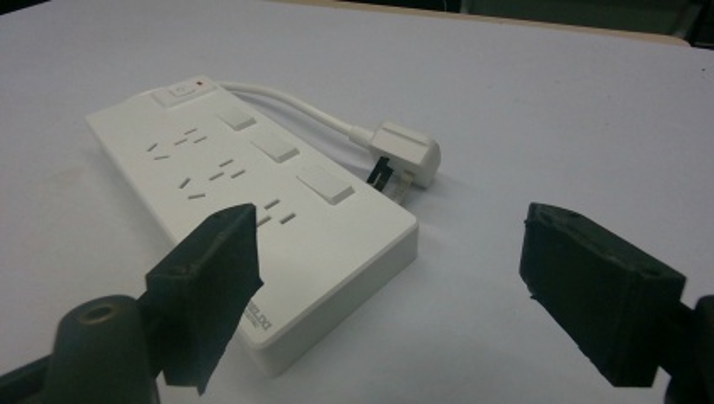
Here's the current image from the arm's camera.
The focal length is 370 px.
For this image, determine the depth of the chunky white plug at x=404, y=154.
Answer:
The depth is 0.187m.
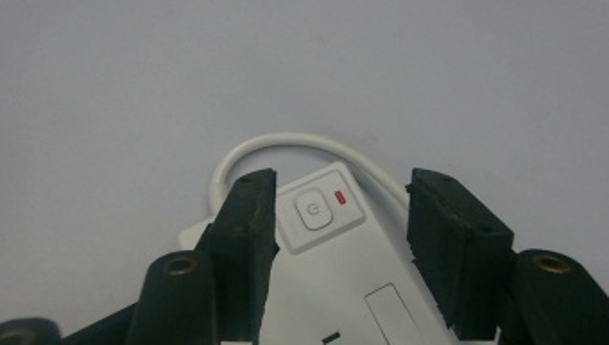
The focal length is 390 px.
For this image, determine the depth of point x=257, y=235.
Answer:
The depth is 0.077m.
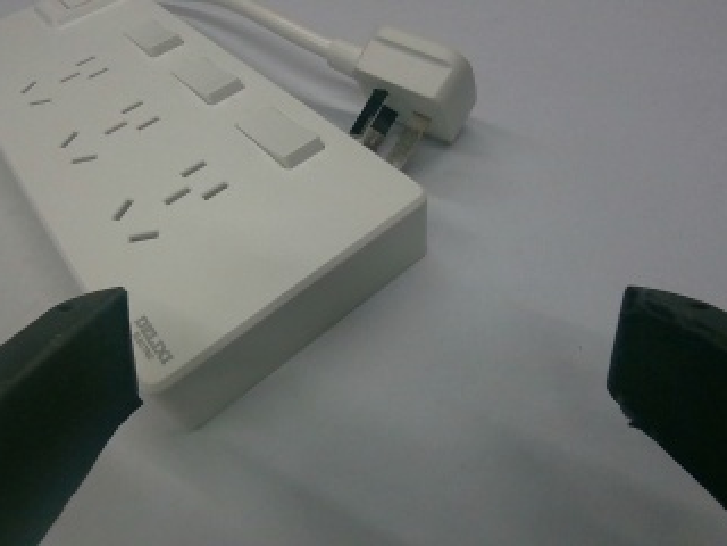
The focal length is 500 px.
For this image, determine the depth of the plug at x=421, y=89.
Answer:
The depth is 0.149m.
